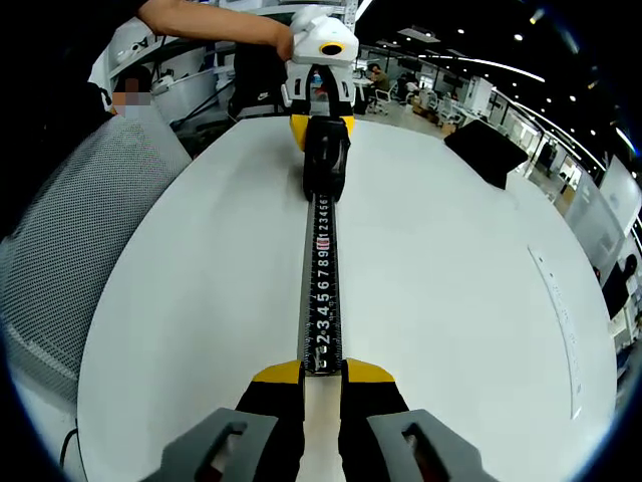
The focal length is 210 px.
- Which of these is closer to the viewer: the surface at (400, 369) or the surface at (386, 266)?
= surface at (400, 369)
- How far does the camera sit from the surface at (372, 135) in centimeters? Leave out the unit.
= 41.7
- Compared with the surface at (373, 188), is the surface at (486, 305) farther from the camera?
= Nope.
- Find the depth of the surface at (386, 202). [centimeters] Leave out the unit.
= 24.3
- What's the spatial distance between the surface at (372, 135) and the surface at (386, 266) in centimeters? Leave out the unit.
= 37.4
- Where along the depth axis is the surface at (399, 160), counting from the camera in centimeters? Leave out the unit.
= 32.5
